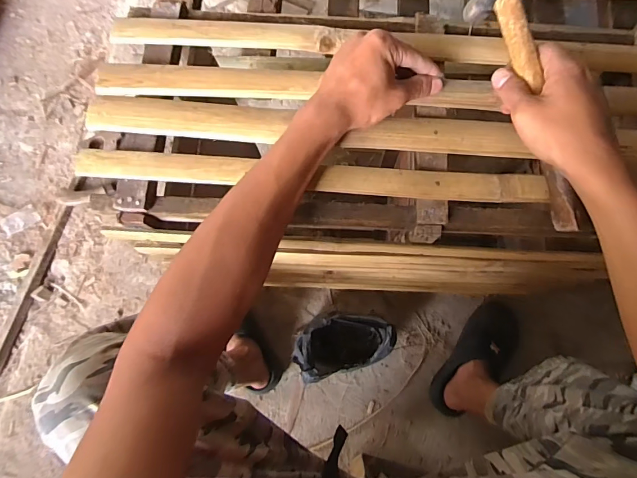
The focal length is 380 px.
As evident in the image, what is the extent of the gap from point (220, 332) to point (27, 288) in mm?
923

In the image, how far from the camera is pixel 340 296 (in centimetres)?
96.6

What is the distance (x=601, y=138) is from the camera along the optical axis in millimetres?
281

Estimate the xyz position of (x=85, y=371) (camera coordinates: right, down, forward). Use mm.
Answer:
(-237, 136, 413)

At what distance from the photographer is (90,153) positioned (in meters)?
0.412

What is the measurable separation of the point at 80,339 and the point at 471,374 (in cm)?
70.3

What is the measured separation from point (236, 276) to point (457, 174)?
0.236 metres

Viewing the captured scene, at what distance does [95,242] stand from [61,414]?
0.702 m

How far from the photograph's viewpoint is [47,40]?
122.9 centimetres

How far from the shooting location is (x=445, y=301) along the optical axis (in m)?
0.923

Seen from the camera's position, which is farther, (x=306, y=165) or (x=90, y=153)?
(x=90, y=153)

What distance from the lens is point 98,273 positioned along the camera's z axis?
97.5cm

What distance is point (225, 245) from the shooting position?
0.311 meters

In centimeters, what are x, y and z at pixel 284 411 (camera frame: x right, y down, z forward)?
(-7.4, 39.3, 88.0)

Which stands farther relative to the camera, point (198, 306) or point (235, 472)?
point (235, 472)

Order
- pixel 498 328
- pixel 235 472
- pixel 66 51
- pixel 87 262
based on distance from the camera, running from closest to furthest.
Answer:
pixel 235 472, pixel 498 328, pixel 87 262, pixel 66 51

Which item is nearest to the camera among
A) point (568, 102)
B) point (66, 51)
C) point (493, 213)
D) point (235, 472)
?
point (568, 102)

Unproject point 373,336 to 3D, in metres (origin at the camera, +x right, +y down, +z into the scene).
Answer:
(0.130, 0.228, 0.896)

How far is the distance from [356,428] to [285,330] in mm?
273

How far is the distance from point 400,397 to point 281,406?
10.78 inches

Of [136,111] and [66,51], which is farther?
[66,51]

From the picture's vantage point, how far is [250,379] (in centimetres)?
81.5

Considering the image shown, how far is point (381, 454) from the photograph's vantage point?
0.843 metres
